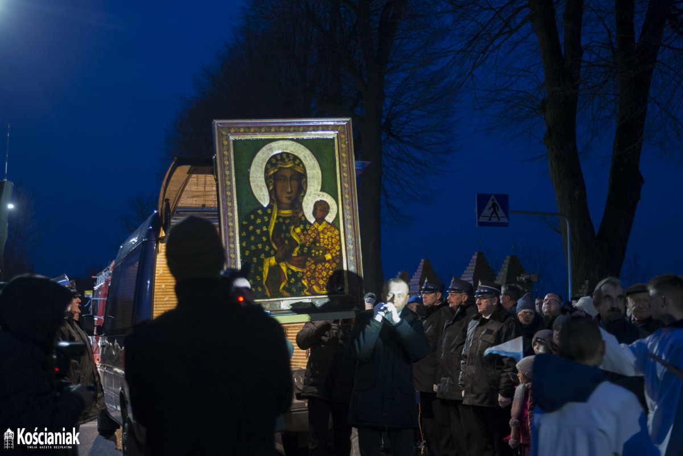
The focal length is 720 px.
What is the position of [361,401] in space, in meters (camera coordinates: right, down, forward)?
(0.17, 1.47, 6.12)

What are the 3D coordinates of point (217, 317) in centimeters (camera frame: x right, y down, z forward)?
(-45, 33, 263)

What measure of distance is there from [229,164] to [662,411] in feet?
13.4

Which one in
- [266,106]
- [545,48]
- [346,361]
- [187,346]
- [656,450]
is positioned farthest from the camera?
[266,106]

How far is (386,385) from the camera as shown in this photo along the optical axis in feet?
20.1

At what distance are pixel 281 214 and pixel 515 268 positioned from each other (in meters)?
43.1

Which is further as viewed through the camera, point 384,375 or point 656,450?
point 384,375

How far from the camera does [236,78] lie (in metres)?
24.8

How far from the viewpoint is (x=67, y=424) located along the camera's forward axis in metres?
3.41

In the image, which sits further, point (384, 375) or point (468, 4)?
point (468, 4)

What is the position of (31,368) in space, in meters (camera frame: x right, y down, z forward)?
(-1.45, 0.66, 3.36)

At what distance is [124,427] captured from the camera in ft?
25.2

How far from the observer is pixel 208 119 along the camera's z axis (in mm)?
26953

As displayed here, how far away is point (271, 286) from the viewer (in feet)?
21.2

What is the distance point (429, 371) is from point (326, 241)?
3232 millimetres

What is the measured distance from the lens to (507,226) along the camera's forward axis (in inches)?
527

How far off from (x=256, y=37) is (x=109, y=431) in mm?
15539

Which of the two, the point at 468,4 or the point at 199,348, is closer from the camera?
the point at 199,348

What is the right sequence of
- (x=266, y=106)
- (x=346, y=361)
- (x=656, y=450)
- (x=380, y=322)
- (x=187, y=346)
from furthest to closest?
(x=266, y=106) → (x=346, y=361) → (x=380, y=322) → (x=656, y=450) → (x=187, y=346)

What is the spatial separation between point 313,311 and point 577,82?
310 inches

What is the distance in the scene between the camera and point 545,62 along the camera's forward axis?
1312cm

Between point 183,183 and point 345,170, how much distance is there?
87.7 inches

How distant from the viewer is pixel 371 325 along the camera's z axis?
6.05m
